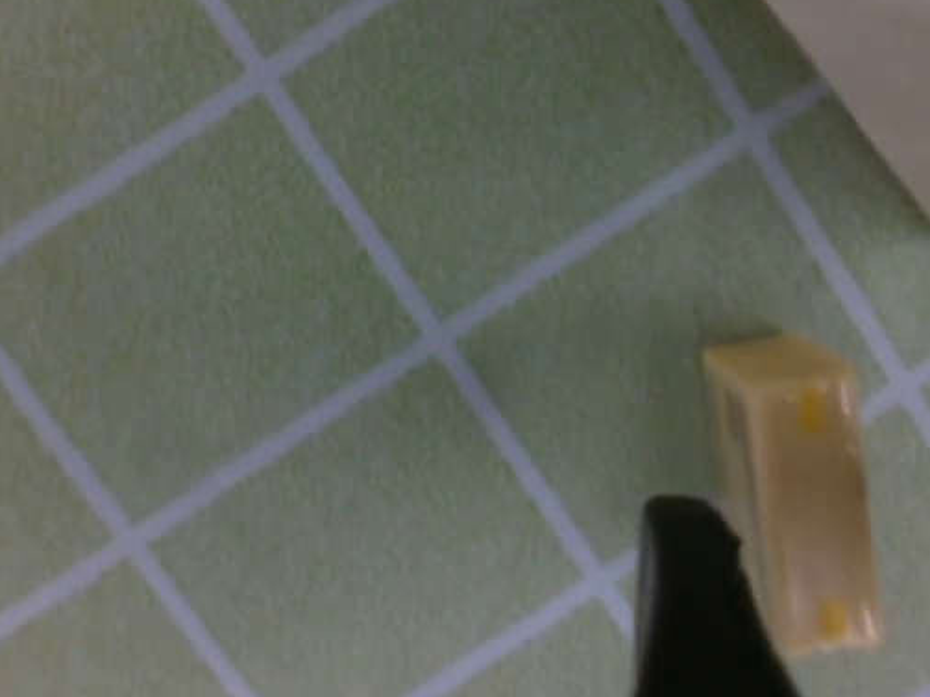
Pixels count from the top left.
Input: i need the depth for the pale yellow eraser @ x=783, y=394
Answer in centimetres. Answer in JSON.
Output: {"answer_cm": 13.4}
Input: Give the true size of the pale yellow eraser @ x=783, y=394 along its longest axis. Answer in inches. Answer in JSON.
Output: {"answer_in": 1.6}
